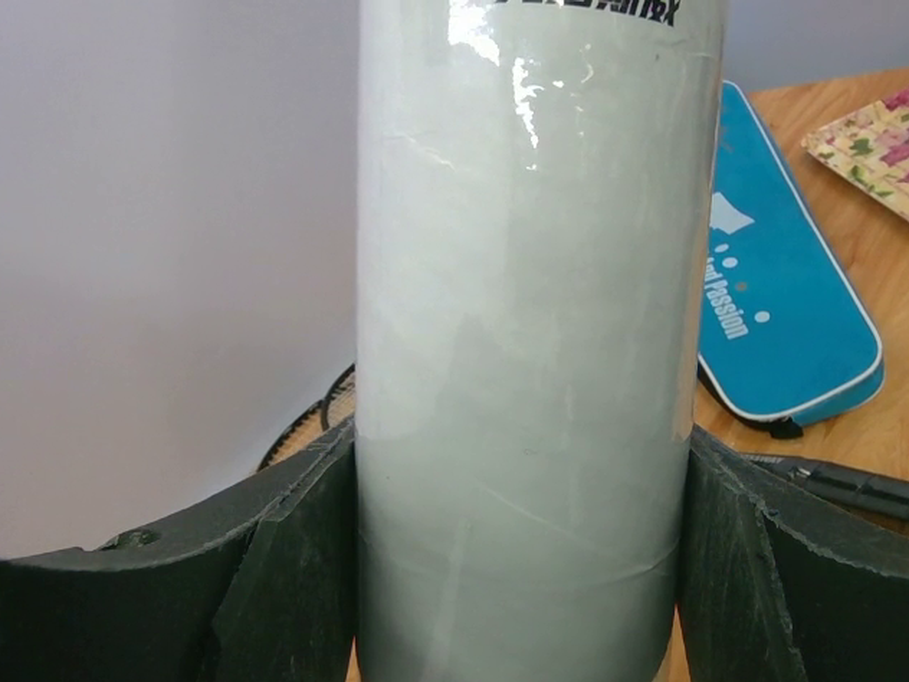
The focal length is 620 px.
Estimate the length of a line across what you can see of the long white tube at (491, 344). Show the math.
Real span ≈ 5.5 cm
Opposite edges: (359, 343), (695, 346)
Span in pixels = √((695 − 359)² + (346 − 343)²) = 336 px
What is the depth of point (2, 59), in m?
0.499
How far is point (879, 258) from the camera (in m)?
0.472
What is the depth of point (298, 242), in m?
0.678
